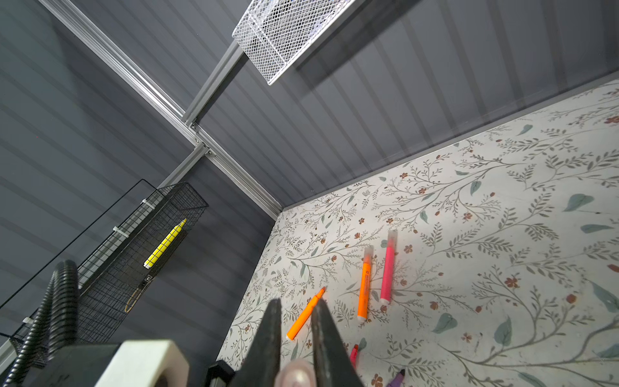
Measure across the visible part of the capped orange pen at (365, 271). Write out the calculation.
Physical span: about 13.1 cm
Opposite edges: (362, 319), (368, 246)
Span in the image = sqrt((368 - 362)^2 + (319 - 246)^2) = 73 px
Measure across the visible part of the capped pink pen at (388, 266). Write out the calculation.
Physical span: about 12.8 cm
Opposite edges: (385, 302), (392, 232)
Span in the image = sqrt((392 - 385)^2 + (302 - 232)^2) = 70 px
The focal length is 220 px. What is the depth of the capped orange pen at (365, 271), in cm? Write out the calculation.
Distance from the camera = focal length * physical span / span in the image = 220 * 13.1 / 73 = 39.5 cm
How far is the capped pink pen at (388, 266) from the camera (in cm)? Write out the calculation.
Distance from the camera = focal length * physical span / span in the image = 220 * 12.8 / 70 = 40.2 cm
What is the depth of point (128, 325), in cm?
51.6
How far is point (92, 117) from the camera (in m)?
0.587
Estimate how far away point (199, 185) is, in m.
0.740
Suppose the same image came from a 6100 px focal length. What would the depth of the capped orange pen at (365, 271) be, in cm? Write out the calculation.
Distance from the camera = focal length * physical span / span in the image = 6100 * 13.1 / 73 = 1094.7 cm
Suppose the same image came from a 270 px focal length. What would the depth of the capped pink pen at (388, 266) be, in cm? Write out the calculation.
Distance from the camera = focal length * physical span / span in the image = 270 * 12.8 / 70 = 49.4 cm
